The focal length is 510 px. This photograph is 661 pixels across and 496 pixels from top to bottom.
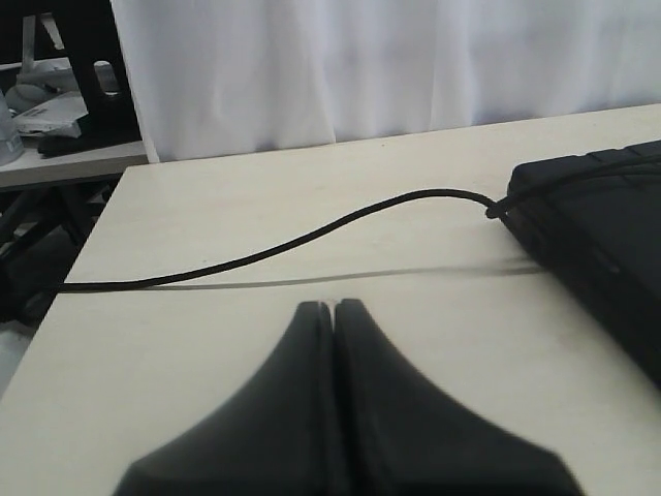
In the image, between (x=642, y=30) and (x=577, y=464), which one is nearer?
(x=577, y=464)

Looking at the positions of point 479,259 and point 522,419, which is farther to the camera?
point 479,259

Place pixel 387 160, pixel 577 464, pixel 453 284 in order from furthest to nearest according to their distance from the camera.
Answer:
1. pixel 387 160
2. pixel 453 284
3. pixel 577 464

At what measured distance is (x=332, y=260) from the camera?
467 millimetres

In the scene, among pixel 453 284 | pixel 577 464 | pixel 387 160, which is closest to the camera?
pixel 577 464

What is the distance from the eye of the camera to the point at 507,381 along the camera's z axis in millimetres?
335

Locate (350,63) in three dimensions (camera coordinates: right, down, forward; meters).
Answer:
(0.028, -0.203, 0.644)

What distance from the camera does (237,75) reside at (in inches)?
24.75

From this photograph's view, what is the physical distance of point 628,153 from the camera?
45.5 cm

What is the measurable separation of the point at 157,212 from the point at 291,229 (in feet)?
0.55

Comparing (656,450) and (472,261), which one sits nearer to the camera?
(656,450)

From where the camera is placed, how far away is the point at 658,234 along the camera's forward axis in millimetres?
359

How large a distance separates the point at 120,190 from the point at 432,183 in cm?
37.9

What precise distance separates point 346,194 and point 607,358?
30.7 centimetres

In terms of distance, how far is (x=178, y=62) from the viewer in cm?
61.5

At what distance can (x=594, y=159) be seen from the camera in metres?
0.45

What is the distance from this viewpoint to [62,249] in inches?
73.64

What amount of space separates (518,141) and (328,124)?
244 mm

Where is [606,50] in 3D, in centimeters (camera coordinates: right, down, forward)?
(36.3, -22.7, 67.0)

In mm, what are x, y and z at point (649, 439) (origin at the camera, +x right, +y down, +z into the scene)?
(183, 122, 292)

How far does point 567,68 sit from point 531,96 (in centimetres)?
5.4

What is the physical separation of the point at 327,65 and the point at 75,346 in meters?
0.43

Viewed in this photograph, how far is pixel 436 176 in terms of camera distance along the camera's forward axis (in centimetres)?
58.9
